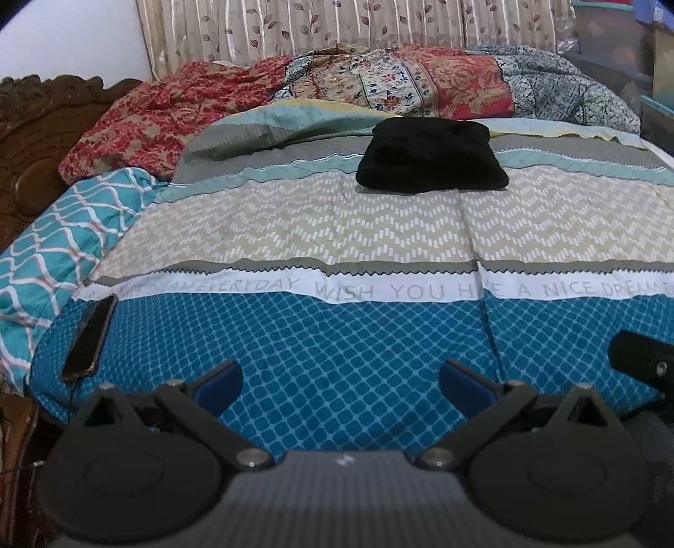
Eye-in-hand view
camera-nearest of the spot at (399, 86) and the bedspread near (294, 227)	the bedspread near (294, 227)
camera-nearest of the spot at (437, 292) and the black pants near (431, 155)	the spot at (437, 292)
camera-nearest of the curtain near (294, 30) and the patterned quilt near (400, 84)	the patterned quilt
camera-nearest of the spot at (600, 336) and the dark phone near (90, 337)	the spot at (600, 336)
